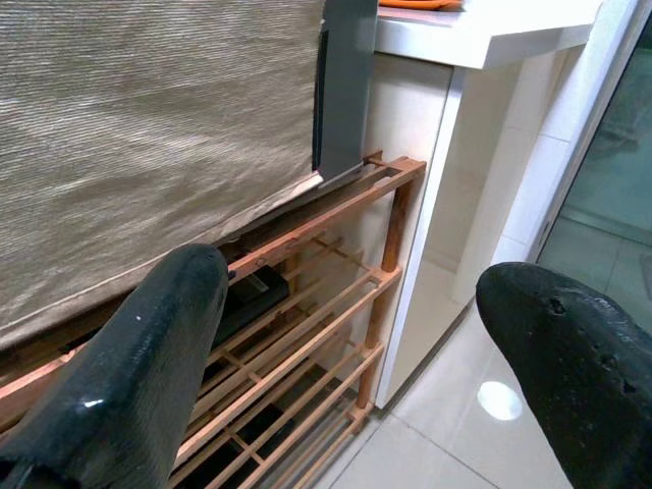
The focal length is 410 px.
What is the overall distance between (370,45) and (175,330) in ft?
1.230

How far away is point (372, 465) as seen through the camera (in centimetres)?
79.7

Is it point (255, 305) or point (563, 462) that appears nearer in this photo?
point (563, 462)

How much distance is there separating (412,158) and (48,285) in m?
0.424

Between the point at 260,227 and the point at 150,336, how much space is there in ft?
0.989

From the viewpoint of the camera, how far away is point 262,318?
0.520 m

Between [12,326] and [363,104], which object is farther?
[363,104]

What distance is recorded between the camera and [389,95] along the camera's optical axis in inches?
20.03

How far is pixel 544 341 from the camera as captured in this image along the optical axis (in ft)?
0.251

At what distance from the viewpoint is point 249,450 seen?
21.62 inches

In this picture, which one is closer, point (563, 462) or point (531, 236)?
point (563, 462)

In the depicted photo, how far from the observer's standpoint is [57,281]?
227 mm

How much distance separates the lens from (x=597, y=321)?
0.066m

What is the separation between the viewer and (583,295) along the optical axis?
7.2 cm

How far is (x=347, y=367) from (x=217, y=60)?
58.6 centimetres

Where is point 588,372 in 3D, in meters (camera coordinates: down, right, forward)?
(0.022, 0.042, 0.066)

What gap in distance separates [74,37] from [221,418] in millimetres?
352

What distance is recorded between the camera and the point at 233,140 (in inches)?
11.12

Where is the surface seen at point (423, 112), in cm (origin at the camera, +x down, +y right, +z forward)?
(-15.3, 11.7, 49.4)

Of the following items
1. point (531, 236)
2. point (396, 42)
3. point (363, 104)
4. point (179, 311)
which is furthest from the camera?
point (531, 236)

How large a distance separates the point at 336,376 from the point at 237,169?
533mm

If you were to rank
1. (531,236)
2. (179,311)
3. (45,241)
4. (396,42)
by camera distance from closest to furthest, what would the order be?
(179,311), (45,241), (396,42), (531,236)

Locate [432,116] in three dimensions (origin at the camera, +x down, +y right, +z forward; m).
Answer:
(-0.147, 0.126, 0.489)
